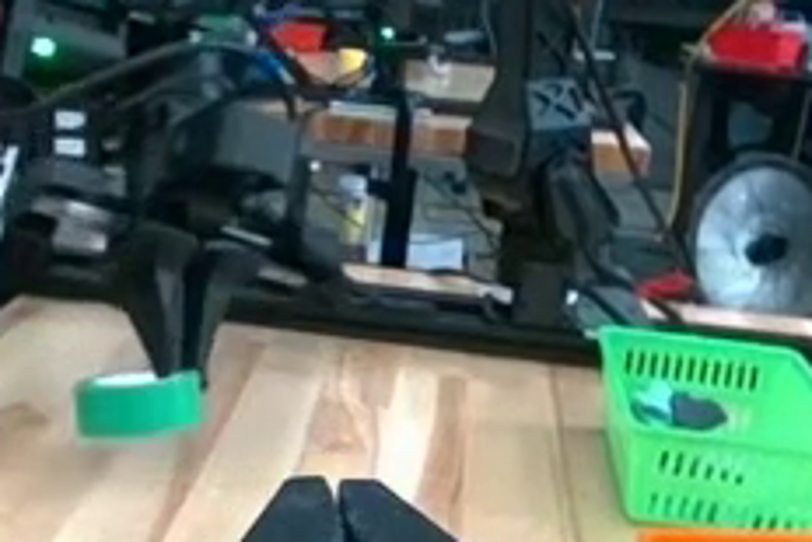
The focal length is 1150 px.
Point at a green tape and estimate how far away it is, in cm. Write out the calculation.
Pixel: (134, 407)
Opposite edges: (75, 409), (201, 403)
Size in pixels = √((201 − 75)² + (409 − 403)²) = 126 px
Real size ≈ 6.3 cm
Depth = focal length × real size / size in pixels = 1150 × 6.3 / 126 = 57.5 cm
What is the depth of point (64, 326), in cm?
75.4
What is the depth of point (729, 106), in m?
3.541
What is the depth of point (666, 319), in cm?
77.7
